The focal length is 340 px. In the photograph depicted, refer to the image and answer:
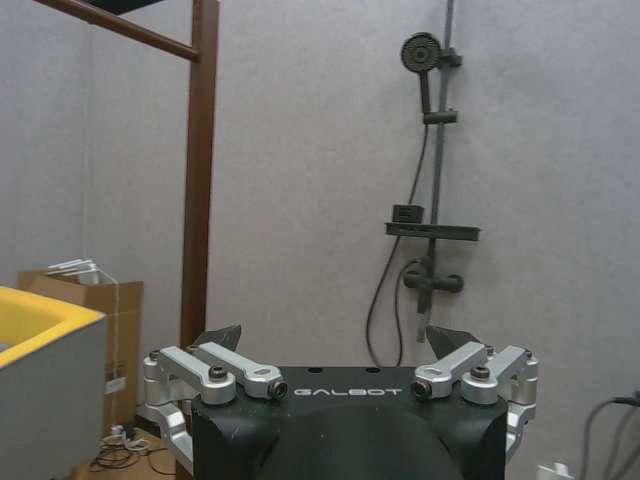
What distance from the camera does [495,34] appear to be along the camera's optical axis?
3.615ft

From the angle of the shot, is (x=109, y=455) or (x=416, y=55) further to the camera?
(x=109, y=455)

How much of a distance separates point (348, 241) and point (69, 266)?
5.174 feet

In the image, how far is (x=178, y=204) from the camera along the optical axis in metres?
1.657

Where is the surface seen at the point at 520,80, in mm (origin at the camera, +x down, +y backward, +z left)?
(-501, -1072, -630)

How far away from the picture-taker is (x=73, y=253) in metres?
2.102

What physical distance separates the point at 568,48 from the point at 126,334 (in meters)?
2.129

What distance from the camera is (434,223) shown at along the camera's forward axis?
1141 mm

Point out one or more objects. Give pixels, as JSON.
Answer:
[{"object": "rack post", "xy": [202, 170]}]

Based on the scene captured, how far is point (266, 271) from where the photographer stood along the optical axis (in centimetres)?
149.0

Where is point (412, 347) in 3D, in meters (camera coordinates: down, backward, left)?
(0.381, -1.222, -0.330)

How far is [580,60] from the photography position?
3.299ft

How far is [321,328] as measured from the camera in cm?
137.8

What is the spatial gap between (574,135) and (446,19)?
0.544 metres

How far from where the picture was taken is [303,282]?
141.4 centimetres

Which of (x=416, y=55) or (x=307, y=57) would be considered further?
(x=307, y=57)

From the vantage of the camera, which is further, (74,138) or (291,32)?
(74,138)

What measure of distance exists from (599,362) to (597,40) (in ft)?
3.042
